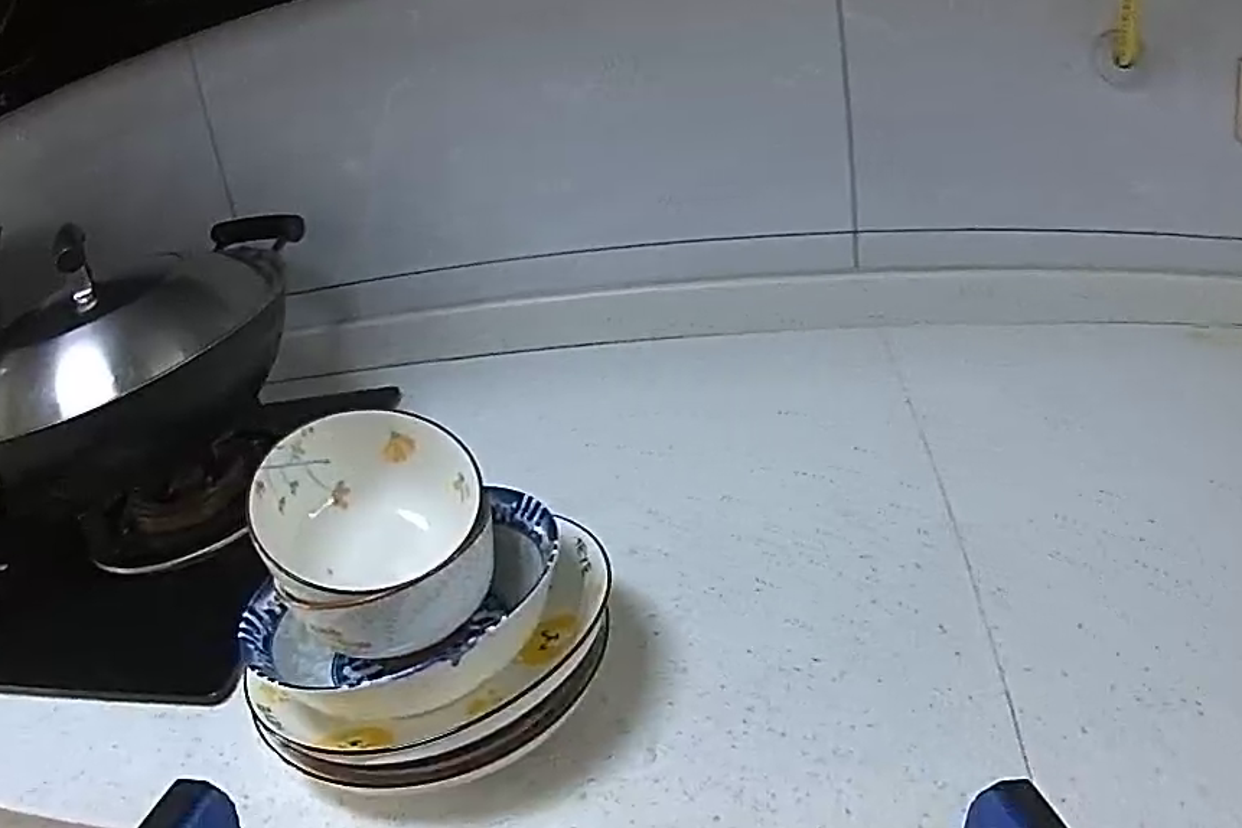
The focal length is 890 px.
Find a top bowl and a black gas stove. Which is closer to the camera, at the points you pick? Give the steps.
Top bowl: pixel (365, 501), depth ≈ 42.8 cm
Black gas stove: pixel (140, 599), depth ≈ 55.8 cm
Compare the depths: 42.8 < 55.8
Closer: top bowl
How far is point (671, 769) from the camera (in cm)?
38.6
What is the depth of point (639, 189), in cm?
71.6
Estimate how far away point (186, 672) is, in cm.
48.5
